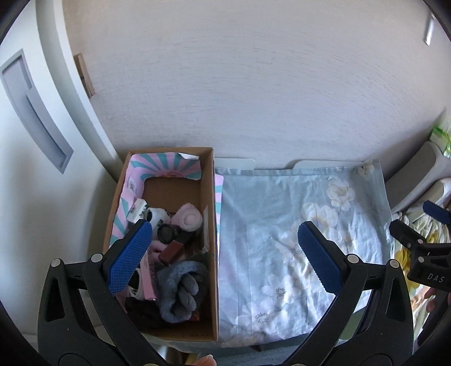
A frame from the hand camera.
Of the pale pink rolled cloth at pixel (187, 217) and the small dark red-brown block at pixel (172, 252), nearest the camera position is the small dark red-brown block.
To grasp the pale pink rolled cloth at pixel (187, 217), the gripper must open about 5 centimetres.
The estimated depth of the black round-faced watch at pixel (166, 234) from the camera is 28 centimetres.
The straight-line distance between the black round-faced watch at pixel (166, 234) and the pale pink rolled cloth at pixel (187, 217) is 5 centimetres.
